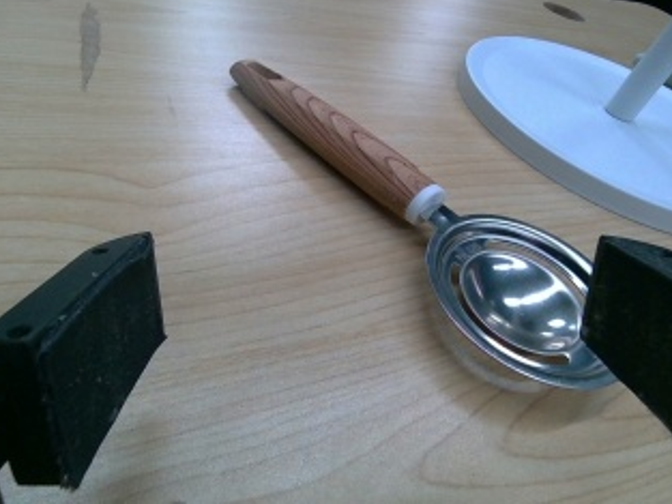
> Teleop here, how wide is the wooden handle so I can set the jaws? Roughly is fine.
0.02 m
